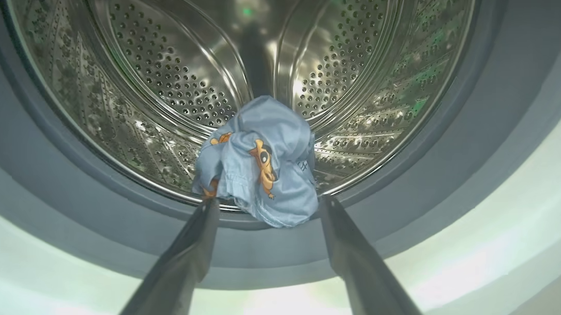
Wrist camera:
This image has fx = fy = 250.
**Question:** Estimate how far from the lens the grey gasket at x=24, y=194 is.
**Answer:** Approx. 12.9 centimetres.

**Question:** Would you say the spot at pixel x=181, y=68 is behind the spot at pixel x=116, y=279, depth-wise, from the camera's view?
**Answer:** Yes.

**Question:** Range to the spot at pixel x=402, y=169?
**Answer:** Approx. 22.7 centimetres.

